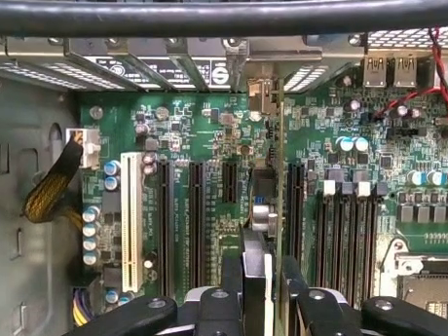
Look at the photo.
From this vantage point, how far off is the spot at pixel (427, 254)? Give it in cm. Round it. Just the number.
24
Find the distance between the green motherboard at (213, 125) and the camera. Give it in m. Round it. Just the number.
0.24
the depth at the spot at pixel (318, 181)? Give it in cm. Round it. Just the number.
24
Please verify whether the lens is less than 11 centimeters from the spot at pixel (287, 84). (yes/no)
No
